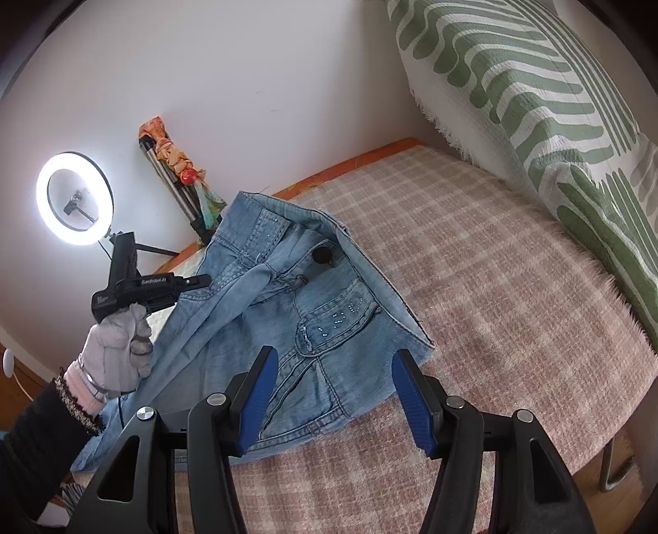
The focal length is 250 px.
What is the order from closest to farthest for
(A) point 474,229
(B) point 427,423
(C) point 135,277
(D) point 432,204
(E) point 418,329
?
(B) point 427,423 < (E) point 418,329 < (C) point 135,277 < (A) point 474,229 < (D) point 432,204

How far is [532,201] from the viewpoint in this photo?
0.857 feet

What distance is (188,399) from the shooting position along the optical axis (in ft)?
0.872

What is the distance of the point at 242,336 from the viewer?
28.6cm

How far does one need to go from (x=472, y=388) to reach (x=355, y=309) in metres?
0.127

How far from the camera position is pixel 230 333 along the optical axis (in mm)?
300

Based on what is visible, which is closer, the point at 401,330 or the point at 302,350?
the point at 401,330

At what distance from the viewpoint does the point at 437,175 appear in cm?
36.9

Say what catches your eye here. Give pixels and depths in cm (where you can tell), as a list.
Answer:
- lit ring light (74, 199)
- pink plaid bed cover (473, 254): 25.1 cm

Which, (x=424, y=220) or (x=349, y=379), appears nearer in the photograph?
(x=349, y=379)

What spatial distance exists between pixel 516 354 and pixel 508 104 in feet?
1.077

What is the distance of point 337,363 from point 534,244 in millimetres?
257

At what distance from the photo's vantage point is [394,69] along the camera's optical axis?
407 mm

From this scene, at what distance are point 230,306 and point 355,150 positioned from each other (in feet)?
1.487

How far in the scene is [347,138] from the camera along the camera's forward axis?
0.515 m

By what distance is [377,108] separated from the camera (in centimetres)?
47.3

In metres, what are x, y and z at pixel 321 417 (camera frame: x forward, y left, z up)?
(0.182, 0.008, -0.109)

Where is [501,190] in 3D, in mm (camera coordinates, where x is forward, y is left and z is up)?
(292, -249, 132)
